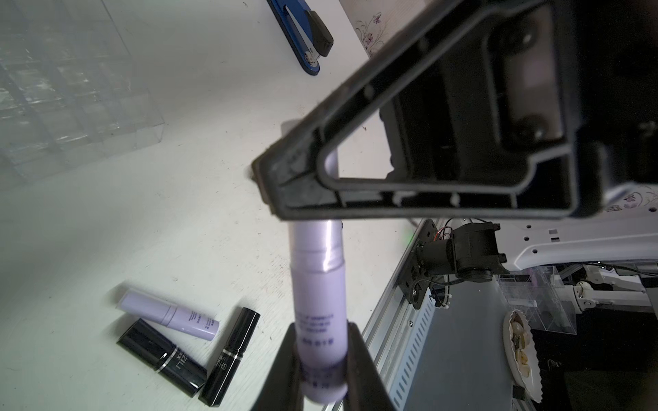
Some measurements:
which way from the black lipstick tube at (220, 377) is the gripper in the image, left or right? right
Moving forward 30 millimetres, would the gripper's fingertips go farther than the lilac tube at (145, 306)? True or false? False
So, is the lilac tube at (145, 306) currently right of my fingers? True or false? False
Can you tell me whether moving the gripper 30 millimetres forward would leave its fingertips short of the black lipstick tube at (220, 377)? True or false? True
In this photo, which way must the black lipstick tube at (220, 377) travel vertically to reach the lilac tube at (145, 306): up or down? up
